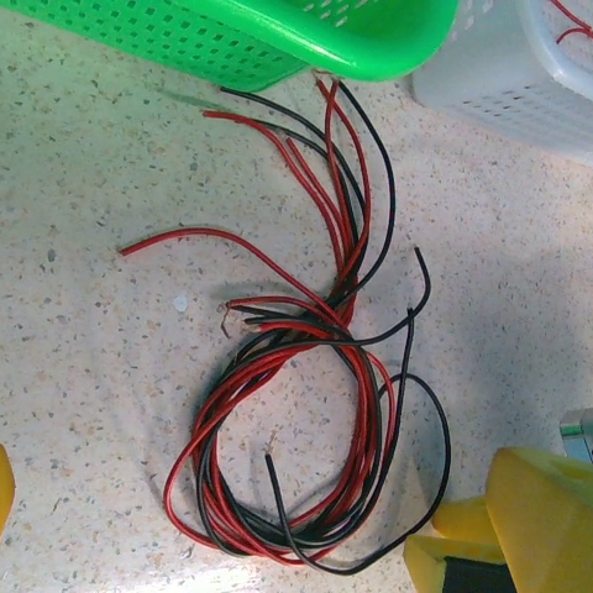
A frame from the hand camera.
Quick one: in the hand's frame, is the white basket at pixel x=500, y=74 up or down from the tool line, and how far? Roughly is fine. Answer in a sentence.
Aligning the fingers with the white basket at pixel x=500, y=74, as seen in the wrist camera, takes a vertical move of 6 cm up.
Please estimate how far the white basket at pixel x=500, y=74 lies ahead of the gripper tips along its pointing axis. Roughly is fine. Answer in a sentence.
Ignoring sideways offset, the white basket at pixel x=500, y=74 is ahead of the fingertips along the gripper's axis by 22 cm.
How far ahead of your fingertips is the green basket at pixel x=239, y=43, counting only the way the gripper faces? Roughly is fine. Answer in a sentence.
To be level with the green basket at pixel x=239, y=43, the gripper must still advance 16 cm.
What's the tool-frame vertical offset between the gripper's line and the green basket at pixel x=239, y=43? Roughly is fine. Answer in a sentence.
In the gripper frame, the green basket at pixel x=239, y=43's up/down displacement from the approach line is 8 cm up.
How far laterally do the gripper fingers have to travel to be aligned with the white basket at pixel x=500, y=74? Roughly is fine. Answer in a sentence.
The sideways correction needed to align the end effector with the white basket at pixel x=500, y=74 is 14 cm right.
